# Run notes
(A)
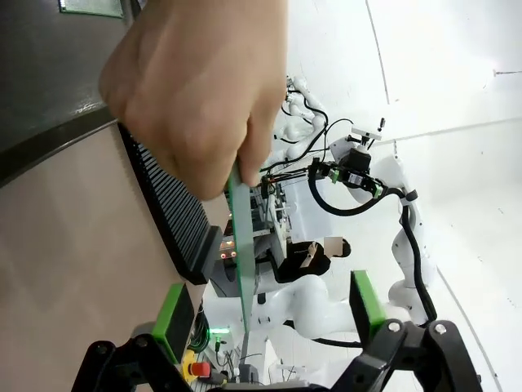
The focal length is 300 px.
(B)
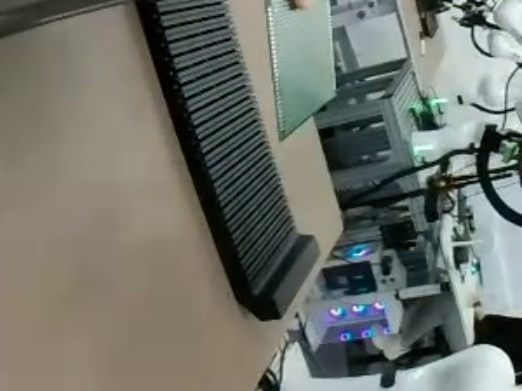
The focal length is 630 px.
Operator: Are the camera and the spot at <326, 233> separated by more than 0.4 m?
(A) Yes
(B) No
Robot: (A)
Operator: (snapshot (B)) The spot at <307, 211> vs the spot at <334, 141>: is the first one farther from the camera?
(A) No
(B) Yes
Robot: (A)
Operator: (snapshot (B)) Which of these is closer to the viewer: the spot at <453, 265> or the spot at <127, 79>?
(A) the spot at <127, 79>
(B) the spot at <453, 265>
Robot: (A)
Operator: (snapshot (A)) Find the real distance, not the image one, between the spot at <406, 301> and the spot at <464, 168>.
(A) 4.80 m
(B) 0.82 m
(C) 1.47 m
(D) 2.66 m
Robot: (A)
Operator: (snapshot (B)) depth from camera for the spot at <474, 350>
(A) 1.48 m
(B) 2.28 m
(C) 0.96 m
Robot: (C)
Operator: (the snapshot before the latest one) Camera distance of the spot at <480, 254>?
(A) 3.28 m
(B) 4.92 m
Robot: (A)
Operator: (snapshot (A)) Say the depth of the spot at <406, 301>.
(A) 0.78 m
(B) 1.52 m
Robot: (A)
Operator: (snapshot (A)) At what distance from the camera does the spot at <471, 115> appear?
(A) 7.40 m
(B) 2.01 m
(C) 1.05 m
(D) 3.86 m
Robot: (D)
